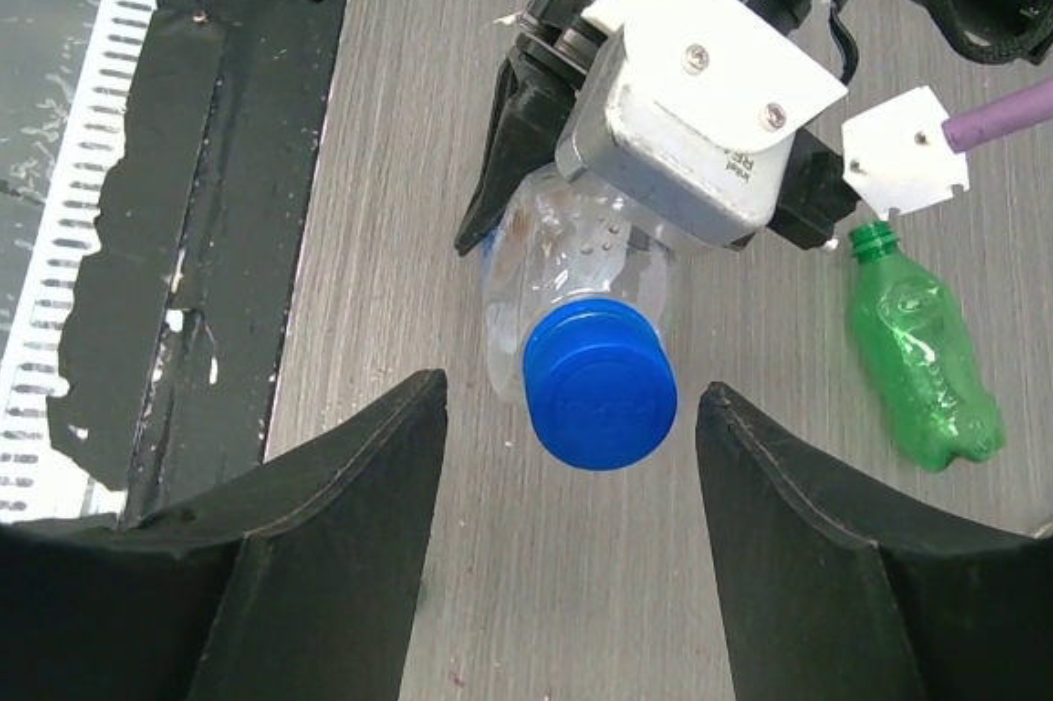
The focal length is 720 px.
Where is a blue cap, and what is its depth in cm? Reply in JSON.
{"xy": [597, 371], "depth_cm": 13.9}
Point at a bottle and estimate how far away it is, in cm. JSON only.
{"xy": [913, 336], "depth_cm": 43.1}
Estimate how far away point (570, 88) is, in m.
0.20
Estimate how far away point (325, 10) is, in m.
0.43
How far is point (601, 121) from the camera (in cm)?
13.5
